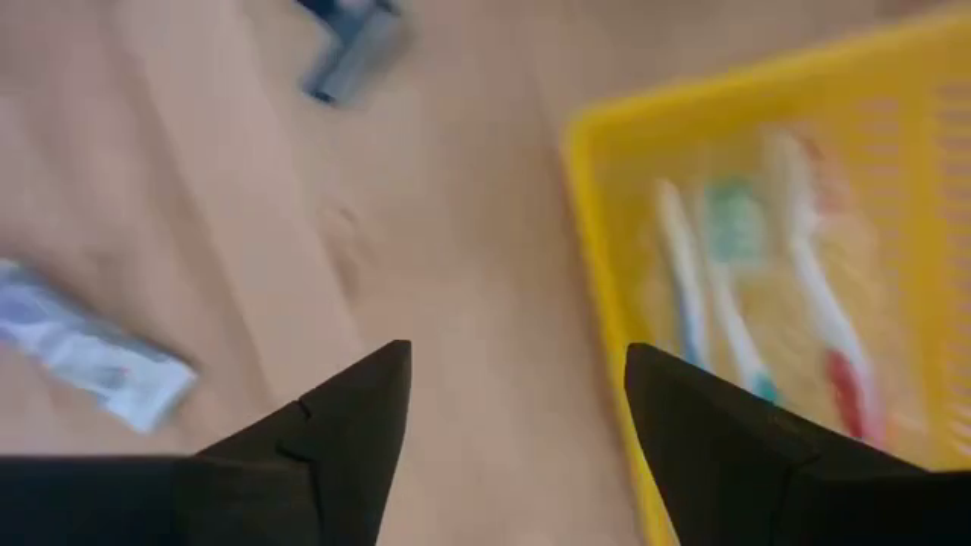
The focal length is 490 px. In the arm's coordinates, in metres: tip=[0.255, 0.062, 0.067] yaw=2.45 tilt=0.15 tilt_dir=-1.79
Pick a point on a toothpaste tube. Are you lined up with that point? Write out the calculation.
Toothpaste tube: pixel (140, 379)
Spot straight below the gripper: (525, 278)
Gap right in the image ≈ -0.149 m
Gap up in the image ≈ -0.039 m
Image right, in the arm's axes = (cos(yaw), sin(yaw)) = (cos(2.45), sin(2.45)) = (-0.770, 0.638)
Image up, in the arm's axes = (-sin(yaw), cos(yaw)) = (-0.638, -0.770)
Move = gap right * image right + gap up * image up = -0.149 * (-0.770, 0.638) + (-0.039) * (-0.638, -0.770) = (0.140, -0.065) m
Goal = tip + move = (0.255, 0.062) + (0.140, -0.065) = (0.395, -0.003) m
Length of the move = sqrt(0.140^2 + (-0.065)^2) = 0.154 m
Lined up (within 0.02 m)? 0.154 >= 0.02, so no
